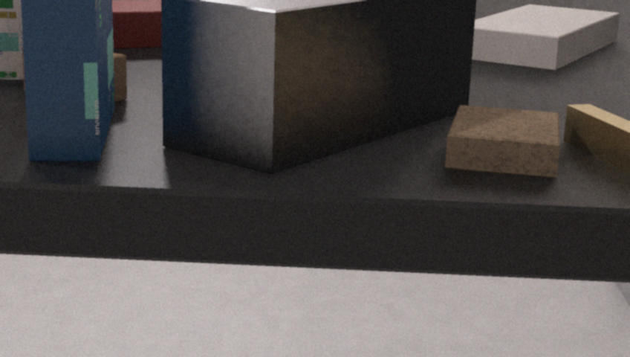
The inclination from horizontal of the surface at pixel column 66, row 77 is 90°.
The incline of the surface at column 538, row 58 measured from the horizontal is 90°.
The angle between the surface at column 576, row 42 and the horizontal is 90°.
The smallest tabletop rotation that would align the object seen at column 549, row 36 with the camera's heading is 29°.
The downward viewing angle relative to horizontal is 17°.
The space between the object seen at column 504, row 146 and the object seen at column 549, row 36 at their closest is 193 mm.
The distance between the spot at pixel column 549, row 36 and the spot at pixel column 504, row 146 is 256 mm.
